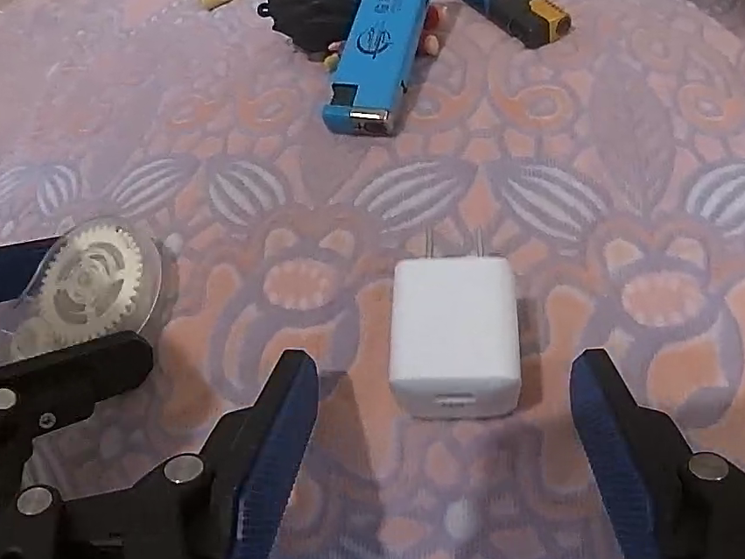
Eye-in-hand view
check: width of the white charger cube < 0.5 inches? nope
Please compute the straight-line distance between the white charger cube at x=455, y=339 and the blue lighter at x=377, y=59. (Unit: inches) 4.2 inches
As seen in the photo, which lies farther from the camera: the white charger cube or the blue lighter? the blue lighter
